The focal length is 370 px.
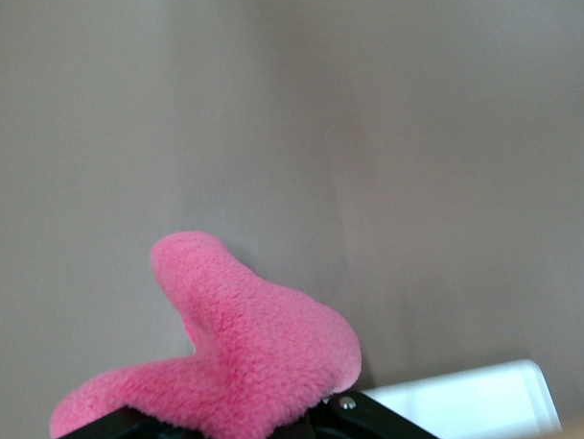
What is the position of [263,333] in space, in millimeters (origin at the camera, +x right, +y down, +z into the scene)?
(-11, 45, 145)

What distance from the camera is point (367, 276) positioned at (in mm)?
305

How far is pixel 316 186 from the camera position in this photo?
0.33 m

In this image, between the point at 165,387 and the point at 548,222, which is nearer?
the point at 165,387

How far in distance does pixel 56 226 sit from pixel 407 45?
1.262ft

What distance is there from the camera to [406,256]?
31.2 centimetres

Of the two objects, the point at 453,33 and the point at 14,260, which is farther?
the point at 453,33

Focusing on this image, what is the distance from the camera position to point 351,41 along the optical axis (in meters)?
0.39

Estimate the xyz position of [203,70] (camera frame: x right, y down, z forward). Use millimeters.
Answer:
(-90, -152, 378)

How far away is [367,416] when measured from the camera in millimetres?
103

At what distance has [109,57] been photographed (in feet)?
1.26

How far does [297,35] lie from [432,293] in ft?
0.97

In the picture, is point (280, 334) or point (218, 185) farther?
point (218, 185)

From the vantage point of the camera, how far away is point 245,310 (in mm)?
157

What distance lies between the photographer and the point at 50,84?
0.37m

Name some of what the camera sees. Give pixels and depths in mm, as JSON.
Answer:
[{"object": "towel", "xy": [241, 352], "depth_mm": 134}]

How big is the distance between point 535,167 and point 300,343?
1.035ft

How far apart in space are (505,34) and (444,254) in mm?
267
